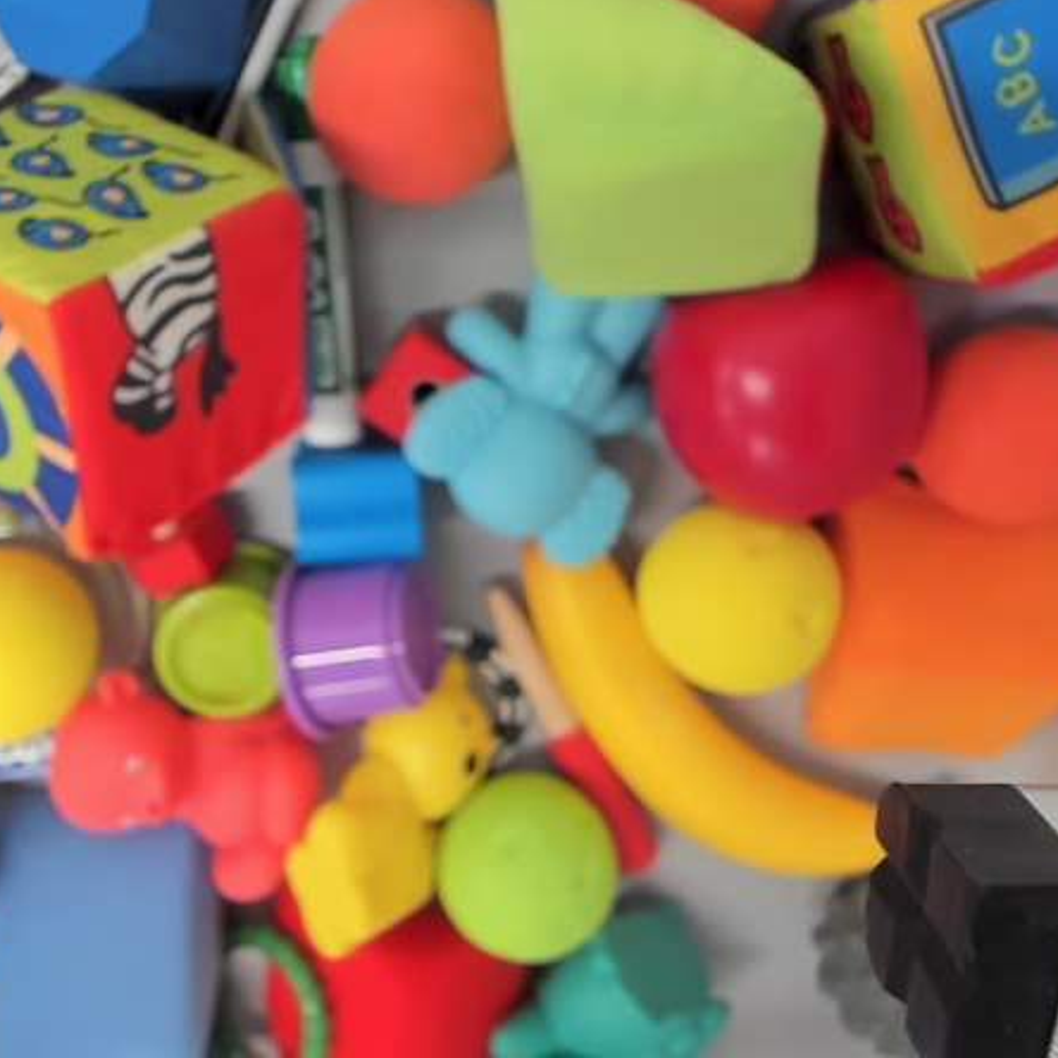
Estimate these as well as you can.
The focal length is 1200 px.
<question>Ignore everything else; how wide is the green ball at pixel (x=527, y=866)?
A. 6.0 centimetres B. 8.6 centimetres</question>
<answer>A.</answer>
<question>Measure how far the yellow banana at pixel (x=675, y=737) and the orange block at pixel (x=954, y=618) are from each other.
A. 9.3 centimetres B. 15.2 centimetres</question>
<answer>A.</answer>
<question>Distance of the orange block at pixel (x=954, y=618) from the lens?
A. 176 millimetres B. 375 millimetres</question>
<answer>B.</answer>
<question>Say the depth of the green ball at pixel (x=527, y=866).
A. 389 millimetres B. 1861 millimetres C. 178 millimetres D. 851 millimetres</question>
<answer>A.</answer>
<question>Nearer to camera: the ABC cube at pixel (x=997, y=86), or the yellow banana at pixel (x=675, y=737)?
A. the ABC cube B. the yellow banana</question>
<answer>A.</answer>
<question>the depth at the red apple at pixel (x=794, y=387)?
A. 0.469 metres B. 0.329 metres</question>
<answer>B.</answer>
